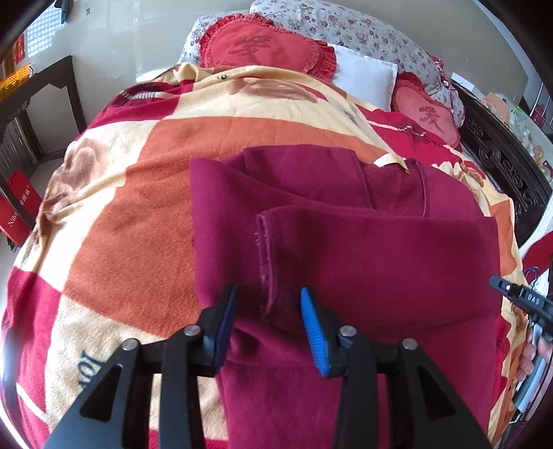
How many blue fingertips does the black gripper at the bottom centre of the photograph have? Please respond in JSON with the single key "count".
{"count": 2}

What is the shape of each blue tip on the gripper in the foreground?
Each blue tip is narrow and tapers towards its end.

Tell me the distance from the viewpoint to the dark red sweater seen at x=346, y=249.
14.0 cm

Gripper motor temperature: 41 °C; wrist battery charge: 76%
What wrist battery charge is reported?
The reported wrist battery charge is 76%.

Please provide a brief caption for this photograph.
Maroon garment on a bed

